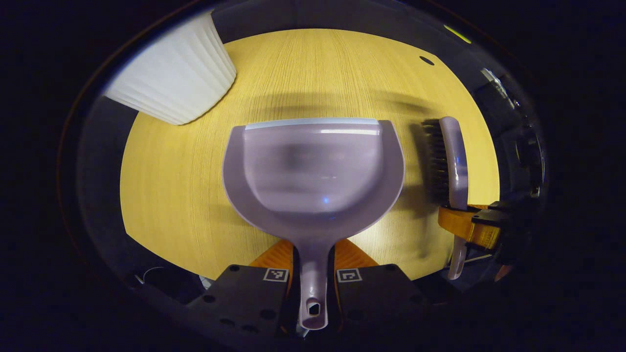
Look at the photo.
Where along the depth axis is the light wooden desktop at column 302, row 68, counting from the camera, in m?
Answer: Its depth is about 0.152 m.
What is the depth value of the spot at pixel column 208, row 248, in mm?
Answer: The spot at pixel column 208, row 248 sits about 143 mm away.
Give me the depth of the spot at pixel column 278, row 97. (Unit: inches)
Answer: Somewhere near 6.0 in.
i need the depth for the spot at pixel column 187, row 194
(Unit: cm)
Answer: Close to 14.9 cm.
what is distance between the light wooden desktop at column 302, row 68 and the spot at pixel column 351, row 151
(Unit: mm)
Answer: ~141 mm
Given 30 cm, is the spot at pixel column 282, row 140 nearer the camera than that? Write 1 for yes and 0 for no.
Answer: 1
